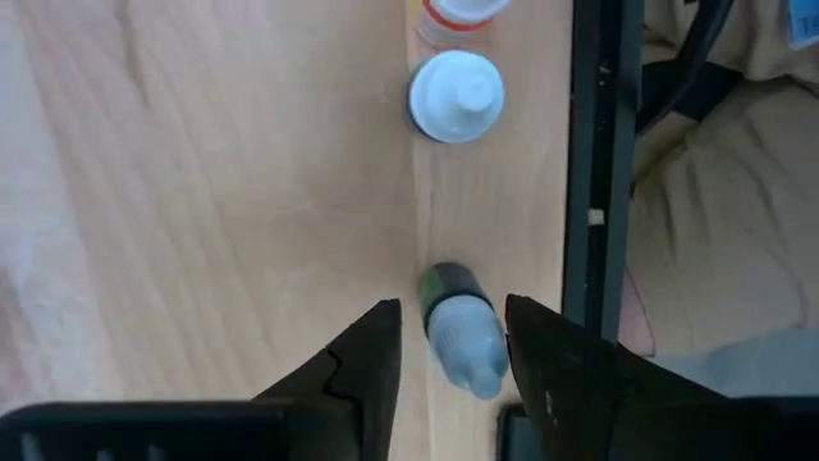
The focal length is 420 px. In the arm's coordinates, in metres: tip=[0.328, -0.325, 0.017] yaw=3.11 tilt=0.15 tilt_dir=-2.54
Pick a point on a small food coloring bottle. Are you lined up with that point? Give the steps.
Small food coloring bottle: pixel (457, 336)
Spot straight below the gripper: (451, 307)
Offset right in the image ≈ -0.002 m
Offset up in the image ≈ 0.000 m
Image right, in the arm's axes = (cos(yaw), sin(yaw)) = (cos(3.11), sin(3.11)) = (-1.000, 0.032)
Image up, in the arm's axes = (-sin(yaw), cos(yaw)) = (-0.032, -1.000)
Move = offset right × image right + offset up × image up = -0.002 × (-1.000, 0.032) + 0.000 × (-0.032, -1.000) = (0.002, 0.000) m
Goal = tip + move = (0.328, -0.325) + (0.002, 0.000) = (0.330, -0.325) m
Length of the move = √(0.002² + 0.000²) = 0.002 m
Lined up (within 0.02 m)? 0.002 < 0.02, so yes
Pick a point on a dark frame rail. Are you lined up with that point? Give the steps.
Dark frame rail: pixel (602, 167)
Spot straight below the gripper: (451, 307)
Offset right in the image ≈ 0.046 m
Offset up in the image ≈ 0.035 m
Image right, in the arm's axes = (cos(yaw), sin(yaw)) = (cos(3.11), sin(3.11)) = (-1.000, 0.032)
Image up, in the arm's axes = (-sin(yaw), cos(yaw)) = (-0.032, -1.000)
Move = offset right × image right + offset up × image up = 0.046 × (-1.000, 0.032) + 0.035 × (-0.032, -1.000) = (-0.047, -0.034) m
Goal = tip + move = (0.328, -0.325) + (-0.047, -0.034) = (0.281, -0.359) m
Length of the move = √((-0.047)² + (-0.034)²) = 0.058 m
Lined up (within 0.02 m)? 0.058 ≥ 0.02, so no
